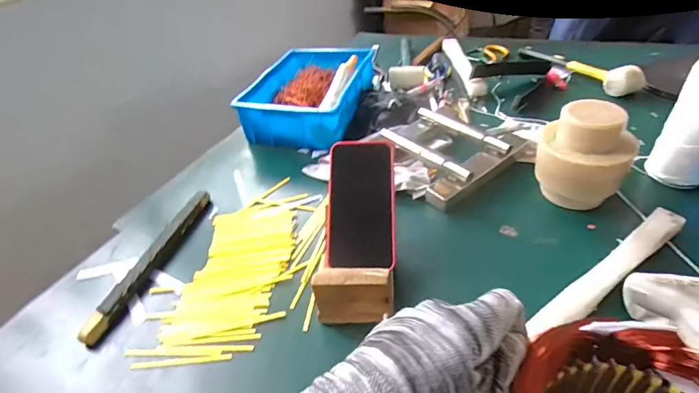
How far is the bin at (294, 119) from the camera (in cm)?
85.2
